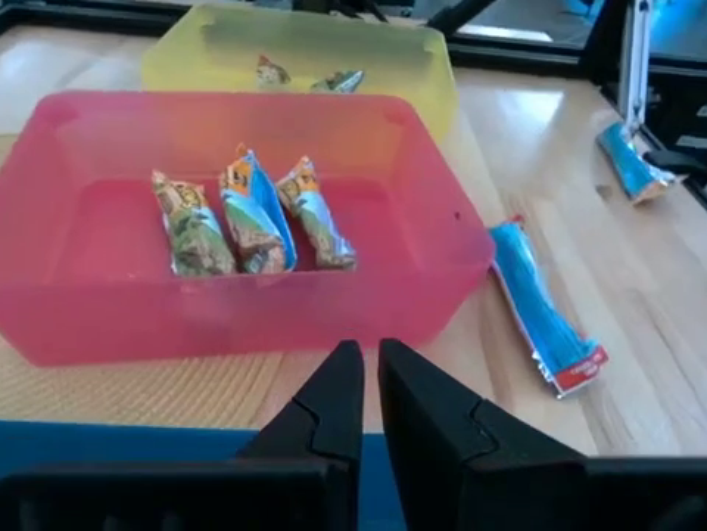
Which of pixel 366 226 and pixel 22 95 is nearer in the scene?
pixel 366 226

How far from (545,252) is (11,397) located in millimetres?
346

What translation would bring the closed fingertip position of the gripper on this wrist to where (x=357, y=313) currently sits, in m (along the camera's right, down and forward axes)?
(-0.001, 0.005, 0.140)

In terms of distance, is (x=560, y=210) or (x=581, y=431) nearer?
(x=581, y=431)

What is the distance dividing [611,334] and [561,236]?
0.095 metres

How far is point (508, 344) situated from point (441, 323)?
1.98 inches

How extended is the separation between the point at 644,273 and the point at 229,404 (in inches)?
11.91

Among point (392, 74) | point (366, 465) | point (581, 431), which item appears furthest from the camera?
point (392, 74)

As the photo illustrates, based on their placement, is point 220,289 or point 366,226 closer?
point 220,289

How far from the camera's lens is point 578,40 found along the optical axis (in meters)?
0.653

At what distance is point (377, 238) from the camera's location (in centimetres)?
34.5

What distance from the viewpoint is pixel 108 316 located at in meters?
0.216

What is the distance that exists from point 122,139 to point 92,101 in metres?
0.032

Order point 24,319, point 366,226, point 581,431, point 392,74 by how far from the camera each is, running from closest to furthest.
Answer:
point 24,319
point 581,431
point 366,226
point 392,74

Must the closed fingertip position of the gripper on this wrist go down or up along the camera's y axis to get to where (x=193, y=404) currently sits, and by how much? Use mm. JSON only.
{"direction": "down", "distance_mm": 50}

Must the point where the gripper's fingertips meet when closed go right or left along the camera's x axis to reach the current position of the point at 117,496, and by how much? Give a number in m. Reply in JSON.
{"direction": "left", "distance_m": 0.020}

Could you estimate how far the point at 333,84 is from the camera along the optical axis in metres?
0.484

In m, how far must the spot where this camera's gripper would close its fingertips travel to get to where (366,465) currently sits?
0.085

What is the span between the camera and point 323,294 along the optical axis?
233 mm

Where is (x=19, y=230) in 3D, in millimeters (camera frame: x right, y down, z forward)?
(-181, -19, 245)

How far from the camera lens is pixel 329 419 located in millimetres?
68

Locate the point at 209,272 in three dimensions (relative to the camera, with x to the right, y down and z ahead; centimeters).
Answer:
(-8.5, 0.4, 27.6)

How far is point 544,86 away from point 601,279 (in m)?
0.341

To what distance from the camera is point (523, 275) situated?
302 mm

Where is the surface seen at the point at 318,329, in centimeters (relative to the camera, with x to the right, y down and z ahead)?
(-1.9, 3.5, 25.6)

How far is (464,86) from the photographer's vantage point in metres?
0.567

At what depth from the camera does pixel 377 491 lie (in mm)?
189
